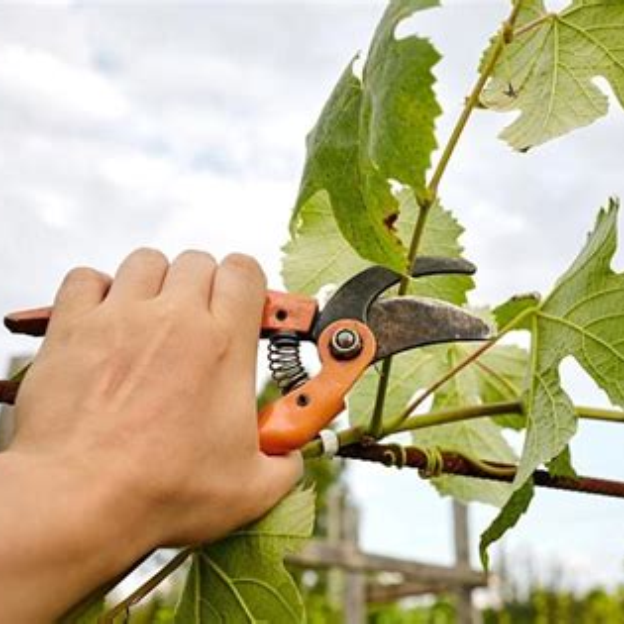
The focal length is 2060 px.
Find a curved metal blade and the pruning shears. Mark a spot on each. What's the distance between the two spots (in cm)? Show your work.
Curved metal blade: at (377, 286), depth ≈ 88.3 cm
Pruning shears: at (337, 341), depth ≈ 86.3 cm
Offset in the image plane ≈ 2.8 cm
Depth offset = 88.3 − 86.3 = 2.0 cm
Total distance = √(offset in the image plane² + depth offset²) = √(2.8² + 2.0²) = 3.4 cm
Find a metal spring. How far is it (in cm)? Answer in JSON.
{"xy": [286, 363], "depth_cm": 86.0}
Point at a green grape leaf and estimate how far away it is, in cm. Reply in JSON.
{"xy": [601, 347], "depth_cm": 90.2}
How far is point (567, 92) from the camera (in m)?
0.933
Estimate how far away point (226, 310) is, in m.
0.790
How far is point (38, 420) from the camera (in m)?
0.740
